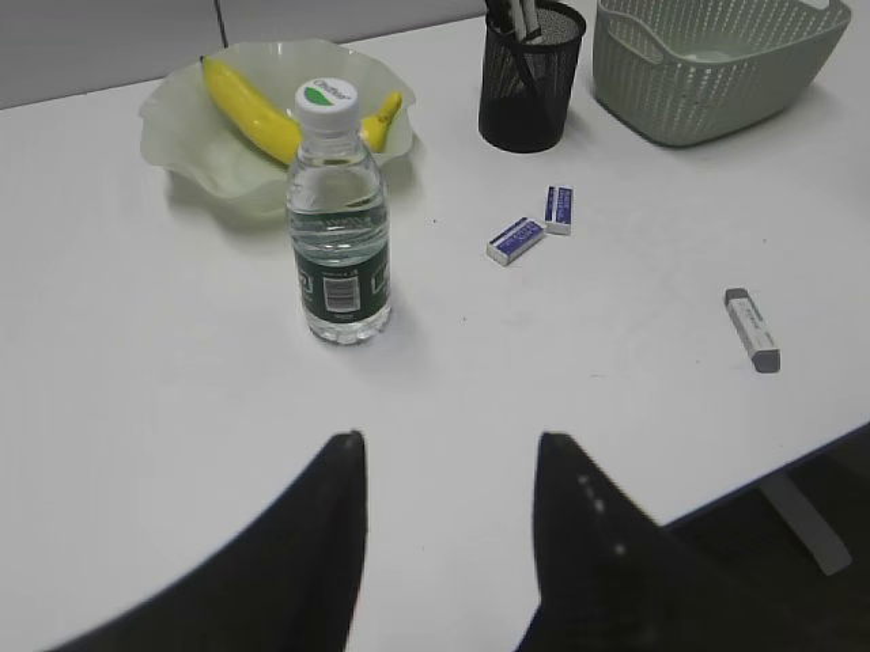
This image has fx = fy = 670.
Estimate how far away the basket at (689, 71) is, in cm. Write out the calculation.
Real size ≈ 19.2 cm
Edge pixels: (594, 73), (816, 73)
Apparent size = 816 - 594 = 222 px
Depth = focal length · real size / apparent size = 670 · 19.2 / 222 = 57.9 cm
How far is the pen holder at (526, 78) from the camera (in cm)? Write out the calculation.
Real size ≈ 7.4 cm
Edge pixels: (483, 72), (572, 79)
Apparent size = √((572 - 483)² + (79 - 72)²) = 89 px
Depth = focal length · real size / apparent size = 670 · 7.4 / 89 = 55.7 cm
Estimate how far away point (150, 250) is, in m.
0.493
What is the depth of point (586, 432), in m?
0.401
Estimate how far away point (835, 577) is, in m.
0.937
